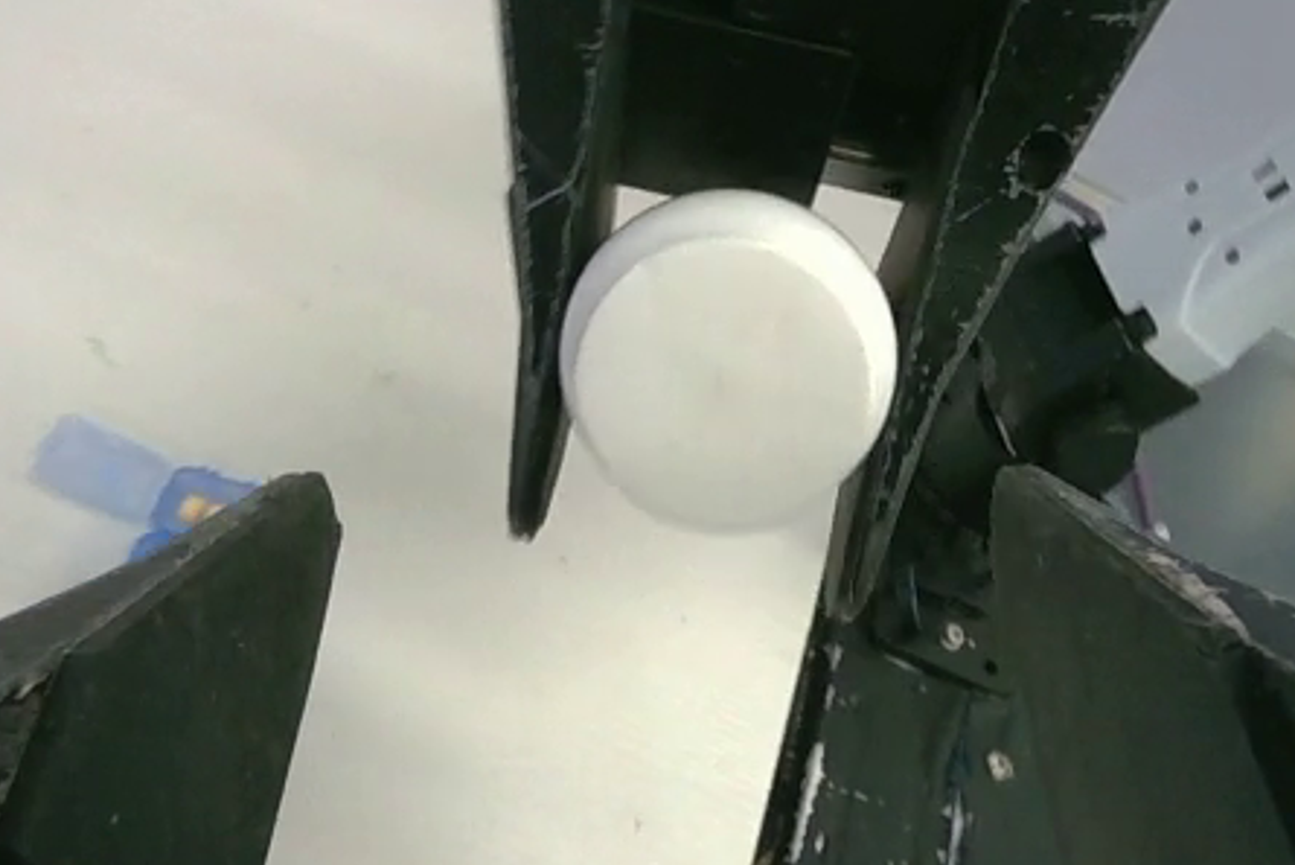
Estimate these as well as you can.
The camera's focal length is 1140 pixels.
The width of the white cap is 43 mm.
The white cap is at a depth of 144 mm.
